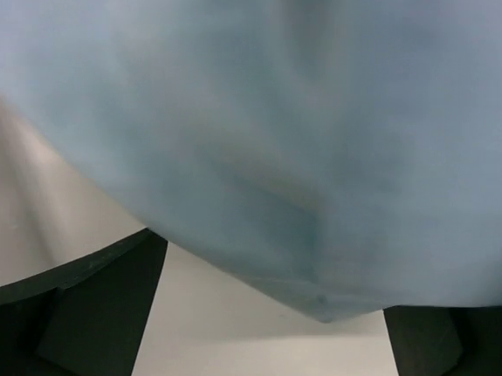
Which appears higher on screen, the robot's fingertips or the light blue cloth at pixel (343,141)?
the light blue cloth at pixel (343,141)
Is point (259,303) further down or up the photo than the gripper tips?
down
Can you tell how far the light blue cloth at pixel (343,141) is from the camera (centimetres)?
approximately 14.7 centimetres
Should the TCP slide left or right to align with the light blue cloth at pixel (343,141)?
right
